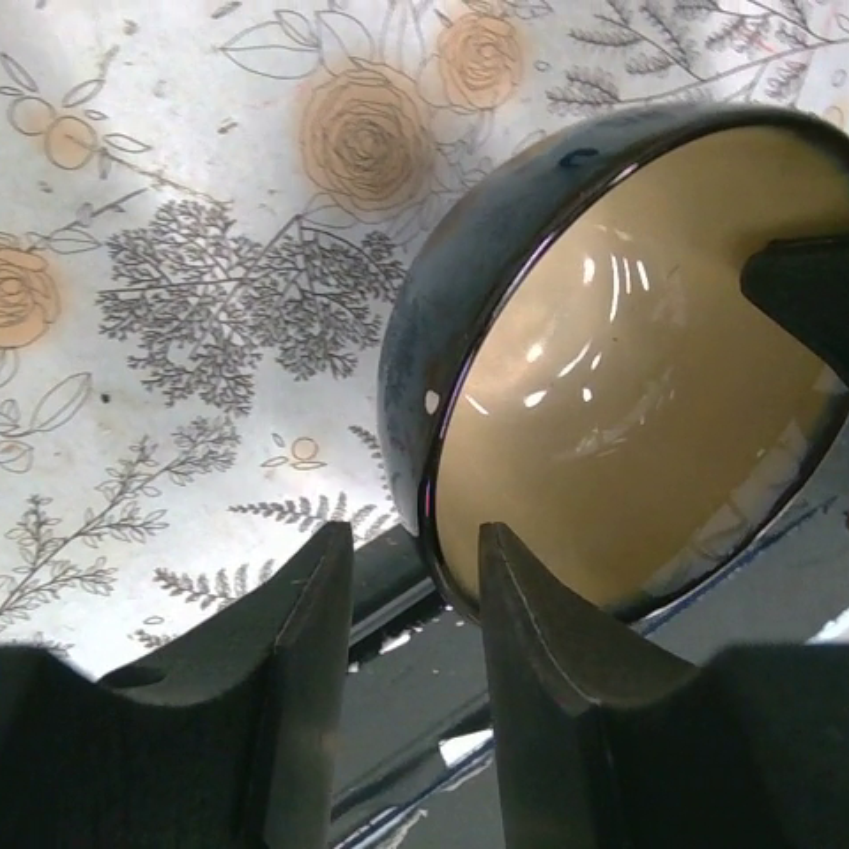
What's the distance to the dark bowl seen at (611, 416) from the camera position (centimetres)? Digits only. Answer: 19.9
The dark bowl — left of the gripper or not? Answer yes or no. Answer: No.
